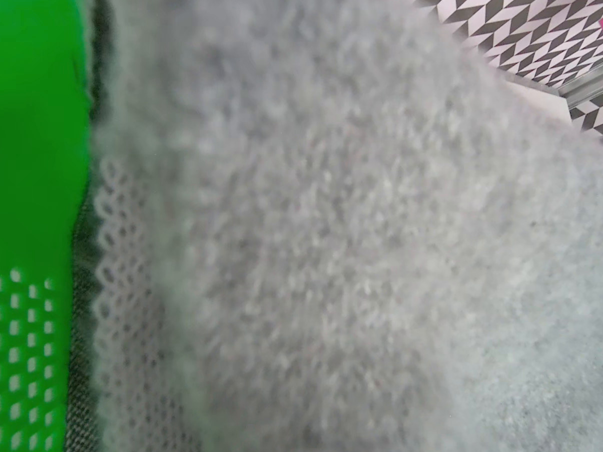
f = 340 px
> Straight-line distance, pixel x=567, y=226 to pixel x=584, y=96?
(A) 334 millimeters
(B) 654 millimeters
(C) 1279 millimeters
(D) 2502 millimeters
B
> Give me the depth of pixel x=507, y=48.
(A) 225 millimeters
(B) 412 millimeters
B
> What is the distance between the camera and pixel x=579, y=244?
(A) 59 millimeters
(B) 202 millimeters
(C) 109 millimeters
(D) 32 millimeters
C
